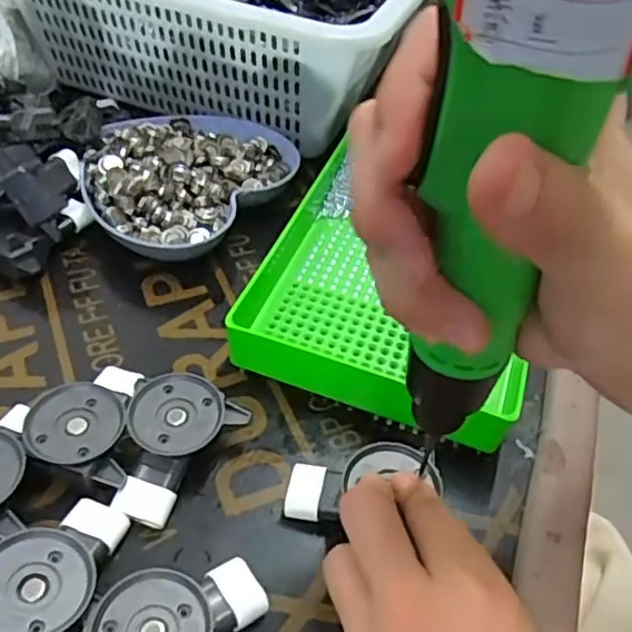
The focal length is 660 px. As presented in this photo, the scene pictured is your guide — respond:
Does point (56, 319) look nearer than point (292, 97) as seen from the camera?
Yes

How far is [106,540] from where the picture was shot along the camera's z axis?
27.8cm

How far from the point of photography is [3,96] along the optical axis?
430mm

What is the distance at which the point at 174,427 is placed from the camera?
0.30 metres

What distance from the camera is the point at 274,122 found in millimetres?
465

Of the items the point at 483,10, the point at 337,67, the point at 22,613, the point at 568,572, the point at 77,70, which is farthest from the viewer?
the point at 77,70

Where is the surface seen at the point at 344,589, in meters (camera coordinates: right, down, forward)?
(0.010, 0.094, 0.226)

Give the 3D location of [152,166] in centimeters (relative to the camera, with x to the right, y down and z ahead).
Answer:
(-10.5, -9.6, 42.1)

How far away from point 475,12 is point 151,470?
0.23m

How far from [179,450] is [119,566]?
5.3 centimetres

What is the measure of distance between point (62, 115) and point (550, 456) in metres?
0.37

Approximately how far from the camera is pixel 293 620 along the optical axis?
27.0cm

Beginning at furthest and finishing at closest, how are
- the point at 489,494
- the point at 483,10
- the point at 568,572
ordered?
1. the point at 489,494
2. the point at 568,572
3. the point at 483,10

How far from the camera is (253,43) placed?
0.41 metres

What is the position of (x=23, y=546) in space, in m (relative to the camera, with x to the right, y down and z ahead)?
(-0.113, 0.089, 0.253)

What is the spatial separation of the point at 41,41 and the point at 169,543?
0.40 meters

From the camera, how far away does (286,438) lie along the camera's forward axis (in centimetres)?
32.8

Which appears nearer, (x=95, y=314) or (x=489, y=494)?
(x=489, y=494)

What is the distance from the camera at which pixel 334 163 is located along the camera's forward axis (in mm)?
446

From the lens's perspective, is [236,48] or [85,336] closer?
[85,336]

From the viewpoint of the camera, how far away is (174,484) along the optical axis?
292mm

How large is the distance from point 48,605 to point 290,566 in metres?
0.10

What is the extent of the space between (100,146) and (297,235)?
14.8 centimetres
